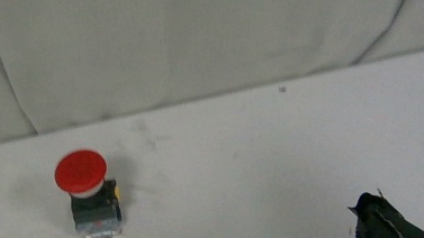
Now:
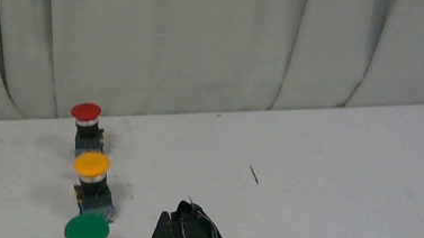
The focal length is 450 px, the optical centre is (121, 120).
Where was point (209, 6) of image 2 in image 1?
out of view
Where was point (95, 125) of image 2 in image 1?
[99, 190]
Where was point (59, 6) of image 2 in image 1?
out of view
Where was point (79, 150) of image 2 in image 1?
[82, 227]
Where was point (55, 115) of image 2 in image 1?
[32, 131]
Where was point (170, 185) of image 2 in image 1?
out of view
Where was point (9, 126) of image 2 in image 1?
out of view
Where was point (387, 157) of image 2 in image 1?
out of view
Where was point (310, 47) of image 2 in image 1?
out of view
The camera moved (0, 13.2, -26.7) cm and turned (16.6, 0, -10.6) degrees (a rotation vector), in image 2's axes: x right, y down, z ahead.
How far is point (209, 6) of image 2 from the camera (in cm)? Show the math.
Match in image 1: out of view, so can't triangulate
Depth ≈ 59.0 cm
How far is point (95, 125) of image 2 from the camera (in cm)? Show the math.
Match in image 1: (99, 190)
Lens distortion: small
With the camera's turn undone = (99, 190) rotated by (-16.6, 0, 10.6) degrees = (70, 327)
Disparity in y = 327 - 125 = 202 px
Pixels from centre = 327 - 120 = 207 px
Depth = (focal length · move down - pixels from centre · move ahead) / disparity = (450 · 13.2 - 207 · (-26.7)) / 202 = (5940 - (-5526.9)) / 202 = 11466.9 / 202 = 56.8 cm
